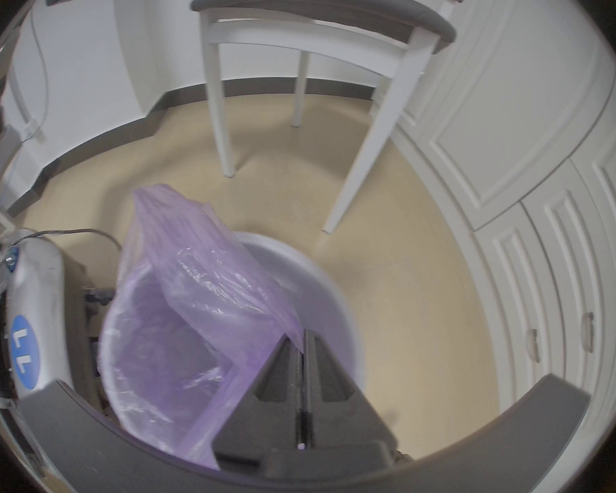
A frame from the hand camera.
Out of the spot at pixel (x=399, y=387) and the spot at pixel (x=202, y=147), the one further from the camera is the spot at pixel (x=202, y=147).
Measured from the camera, the spot at pixel (x=464, y=229) is 0.492m away.
Looking through the camera, the spot at pixel (x=370, y=392) is about 0.311m away.
